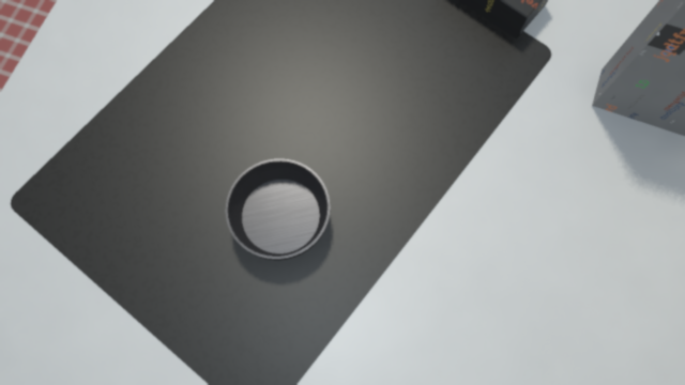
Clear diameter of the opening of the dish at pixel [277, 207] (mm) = 62 mm
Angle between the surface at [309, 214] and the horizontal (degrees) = 0 degrees
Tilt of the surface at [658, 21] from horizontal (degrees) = 90 degrees
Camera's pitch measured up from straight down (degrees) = 18 degrees
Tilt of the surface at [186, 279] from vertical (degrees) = 90 degrees
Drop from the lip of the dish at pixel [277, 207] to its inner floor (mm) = 19 mm
